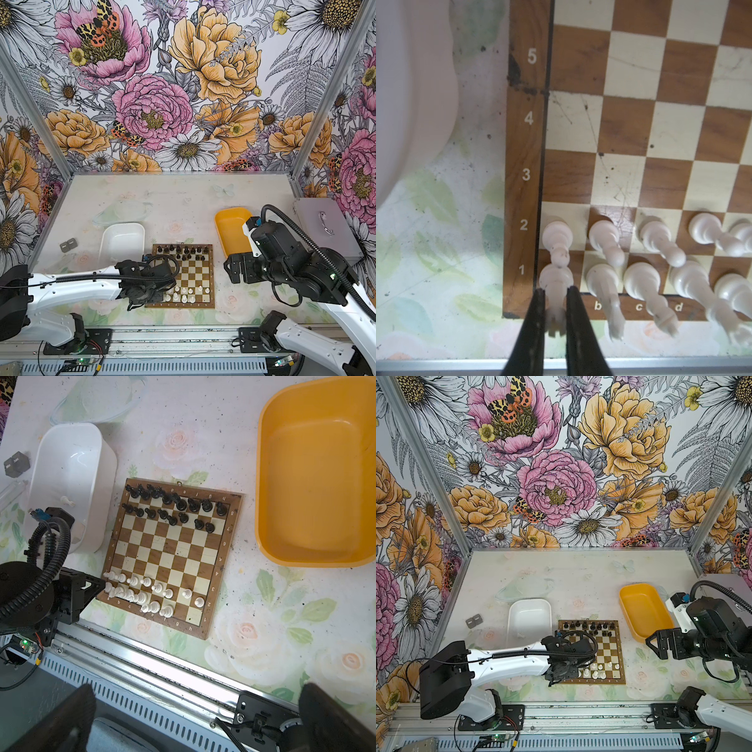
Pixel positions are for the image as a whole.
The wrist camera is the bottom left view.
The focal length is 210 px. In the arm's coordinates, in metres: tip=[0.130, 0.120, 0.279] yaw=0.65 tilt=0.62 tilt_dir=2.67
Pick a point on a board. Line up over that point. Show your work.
Board: at (172, 558)
Spot straight below the gripper: (242, 620)
Gap right in the image ≈ -0.124 m
Gap up in the image ≈ 0.102 m
Image right, in the arm's axes = (cos(yaw), sin(yaw)) = (cos(0.65), sin(0.65)) = (0.796, 0.605)
Image up, in the arm's axes = (-sin(yaw), cos(yaw)) = (-0.605, 0.796)
Move = gap right × image right + gap up × image up = -0.124 × (0.796, 0.605) + 0.102 × (-0.605, 0.796) = (-0.160, 0.006) m
New position = tip + move = (0.130, 0.120) + (-0.160, 0.006) = (-0.030, 0.126) m
Length of the move = √((-0.160)² + 0.006²) = 0.160 m
Lined up before the move (within 0.02 m)? 0.160 ≥ 0.02, so no
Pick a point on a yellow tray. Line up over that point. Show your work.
Yellow tray: at (260, 474)
Spot straight below the gripper: (242, 620)
Gap right in the image ≈ 0.033 m
Gap up in the image ≈ 0.206 m
Image right, in the arm's axes = (cos(yaw), sin(yaw)) = (cos(0.65), sin(0.65)) = (0.796, 0.605)
Image up, in the arm's axes = (-sin(yaw), cos(yaw)) = (-0.605, 0.796)
Move = gap right × image right + gap up × image up = 0.033 × (0.796, 0.605) + 0.206 × (-0.605, 0.796) = (-0.098, 0.184) m
New position = tip + move = (0.130, 0.120) + (-0.098, 0.184) = (0.032, 0.304) m
Length of the move = √((-0.098)² + 0.184²) = 0.208 m
Lined up before the move (within 0.02 m)? 0.208 ≥ 0.02, so no
